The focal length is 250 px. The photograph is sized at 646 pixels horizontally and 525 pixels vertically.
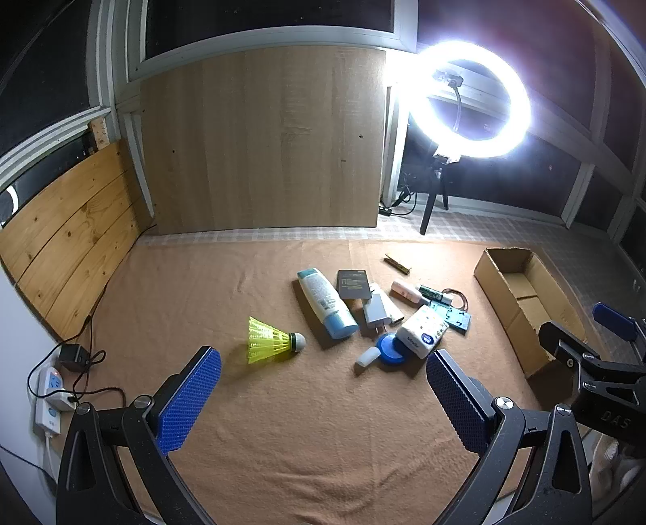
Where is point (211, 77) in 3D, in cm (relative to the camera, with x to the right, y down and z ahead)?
(-23.0, -40.7, 34.8)

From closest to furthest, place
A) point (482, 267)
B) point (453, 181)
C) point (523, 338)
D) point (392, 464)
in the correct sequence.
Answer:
1. point (392, 464)
2. point (523, 338)
3. point (482, 267)
4. point (453, 181)

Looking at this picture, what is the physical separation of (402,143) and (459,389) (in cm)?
59.6

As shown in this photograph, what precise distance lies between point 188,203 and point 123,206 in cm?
19.4

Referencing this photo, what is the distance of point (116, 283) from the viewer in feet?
1.354

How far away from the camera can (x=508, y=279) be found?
43.5 centimetres

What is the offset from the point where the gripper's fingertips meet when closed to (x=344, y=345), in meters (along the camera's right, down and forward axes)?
(0.029, 0.063, 0.213)

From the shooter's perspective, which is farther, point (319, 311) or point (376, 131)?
point (376, 131)

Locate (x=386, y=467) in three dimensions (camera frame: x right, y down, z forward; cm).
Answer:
(7.2, 22.1, 21.8)

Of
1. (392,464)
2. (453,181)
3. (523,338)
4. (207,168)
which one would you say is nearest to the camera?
(392,464)

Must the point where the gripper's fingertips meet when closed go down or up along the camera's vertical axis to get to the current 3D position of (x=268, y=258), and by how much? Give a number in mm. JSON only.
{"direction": "up", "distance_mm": 70}

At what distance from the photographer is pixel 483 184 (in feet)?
2.088

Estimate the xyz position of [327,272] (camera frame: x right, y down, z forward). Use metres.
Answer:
(0.006, -0.007, 0.449)

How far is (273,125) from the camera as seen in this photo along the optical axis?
1.399 feet

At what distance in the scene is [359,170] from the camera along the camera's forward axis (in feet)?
1.599

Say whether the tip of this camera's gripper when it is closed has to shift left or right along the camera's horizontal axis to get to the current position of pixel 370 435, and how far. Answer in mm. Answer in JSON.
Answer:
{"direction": "right", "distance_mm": 55}

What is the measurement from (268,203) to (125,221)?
0.387 metres

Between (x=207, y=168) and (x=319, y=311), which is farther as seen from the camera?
(x=207, y=168)

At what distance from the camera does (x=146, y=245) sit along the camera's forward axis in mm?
509

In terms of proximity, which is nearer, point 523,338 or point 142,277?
point 523,338

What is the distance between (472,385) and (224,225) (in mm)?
571

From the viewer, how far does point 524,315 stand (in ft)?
0.971

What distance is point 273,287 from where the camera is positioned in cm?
42.1

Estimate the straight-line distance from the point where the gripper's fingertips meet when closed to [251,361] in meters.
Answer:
0.203

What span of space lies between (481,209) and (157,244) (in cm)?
94.2

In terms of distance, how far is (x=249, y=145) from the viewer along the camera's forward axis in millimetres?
444

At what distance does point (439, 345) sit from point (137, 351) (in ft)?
1.572
